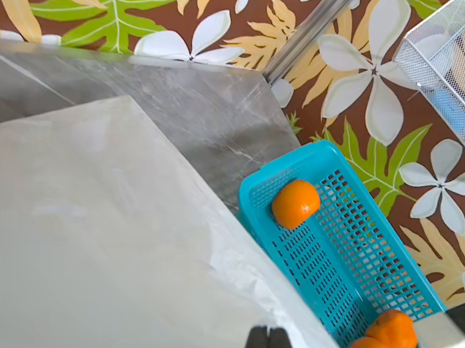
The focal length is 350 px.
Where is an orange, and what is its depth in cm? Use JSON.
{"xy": [297, 200], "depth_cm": 51.5}
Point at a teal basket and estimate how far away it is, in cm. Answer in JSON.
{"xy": [353, 271], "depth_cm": 59.2}
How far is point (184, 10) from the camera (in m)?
0.550
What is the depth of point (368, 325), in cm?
55.7
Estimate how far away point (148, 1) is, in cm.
50.2
